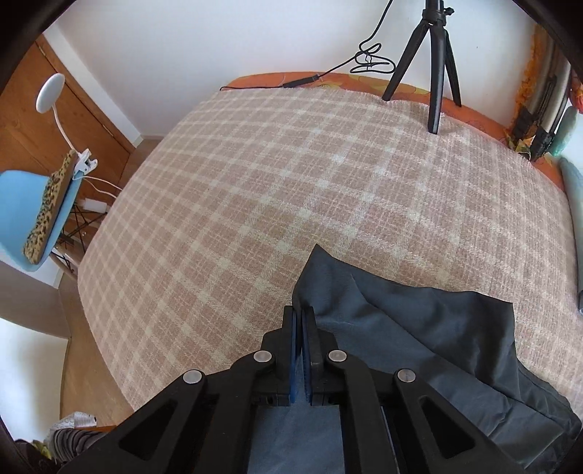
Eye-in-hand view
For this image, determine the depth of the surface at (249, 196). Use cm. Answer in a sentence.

I'd estimate 24.3 centimeters.

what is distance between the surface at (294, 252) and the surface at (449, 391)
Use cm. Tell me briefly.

roughly 17.8 centimeters

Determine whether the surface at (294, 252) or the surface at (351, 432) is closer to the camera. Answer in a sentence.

The closer one is the surface at (351, 432).

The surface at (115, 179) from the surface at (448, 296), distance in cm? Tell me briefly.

171.1 centimeters or so.

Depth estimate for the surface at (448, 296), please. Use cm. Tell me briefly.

Maybe 14.5 centimeters.

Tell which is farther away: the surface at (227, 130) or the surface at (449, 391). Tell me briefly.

the surface at (227, 130)

